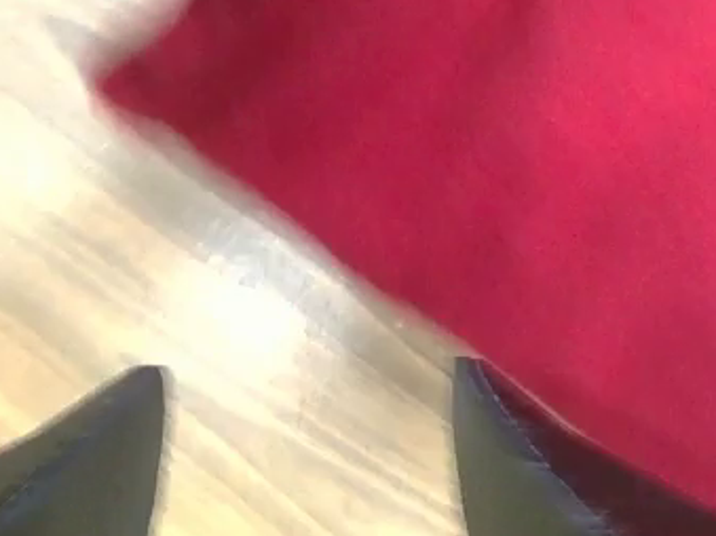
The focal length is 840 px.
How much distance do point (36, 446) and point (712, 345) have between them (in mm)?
163

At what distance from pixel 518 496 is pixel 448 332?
0.397ft

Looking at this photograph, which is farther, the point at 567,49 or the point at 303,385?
the point at 303,385

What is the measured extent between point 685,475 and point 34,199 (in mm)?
191

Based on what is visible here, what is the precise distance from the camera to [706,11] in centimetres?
19.4

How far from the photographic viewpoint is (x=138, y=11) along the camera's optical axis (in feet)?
0.73

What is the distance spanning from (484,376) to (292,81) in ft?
0.36

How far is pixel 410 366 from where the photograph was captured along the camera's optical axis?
0.22 m

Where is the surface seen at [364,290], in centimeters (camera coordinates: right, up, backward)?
(0.2, -0.6, -22.4)

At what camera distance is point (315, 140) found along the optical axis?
216 mm

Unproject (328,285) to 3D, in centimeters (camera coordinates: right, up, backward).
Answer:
(-0.8, -0.5, -22.5)

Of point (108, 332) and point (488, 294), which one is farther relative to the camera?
point (108, 332)

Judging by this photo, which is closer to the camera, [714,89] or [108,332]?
[714,89]

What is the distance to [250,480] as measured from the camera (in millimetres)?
237

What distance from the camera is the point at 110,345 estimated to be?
0.24 metres

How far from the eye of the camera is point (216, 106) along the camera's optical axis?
0.22 m

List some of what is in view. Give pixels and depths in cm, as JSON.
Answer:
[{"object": "red shirt", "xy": [712, 142], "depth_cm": 19.8}]

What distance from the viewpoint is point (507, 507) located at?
104 mm
